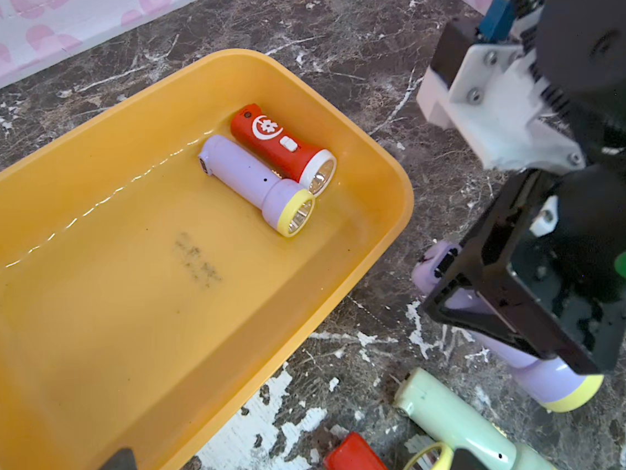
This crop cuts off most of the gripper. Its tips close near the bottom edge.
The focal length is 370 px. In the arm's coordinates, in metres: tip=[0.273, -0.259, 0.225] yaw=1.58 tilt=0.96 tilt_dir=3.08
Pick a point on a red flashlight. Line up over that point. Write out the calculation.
Red flashlight: at (278, 147)
Where the gripper would land: (265, 467)
Gap right in the image ≈ 0.003 m
Gap up in the image ≈ 0.260 m
Image right, in the arm's axes = (cos(yaw), sin(yaw)) = (cos(1.58), sin(1.58)) = (-0.009, 1.000)
Image up, in the arm's axes = (-sin(yaw), cos(yaw)) = (-1.000, -0.009)
Move = gap right × image right + gap up × image up = 0.003 × (-0.009, 1.000) + 0.260 × (-1.000, -0.009) = (-0.260, 0.001) m
Target = tip + move = (0.273, -0.259) + (-0.260, 0.001) = (0.013, -0.258) m
Distance to move = √((-0.260)² + 0.001²) = 0.260 m
Lined up before the move (within 0.02 m)? 0.260 ≥ 0.02, so no
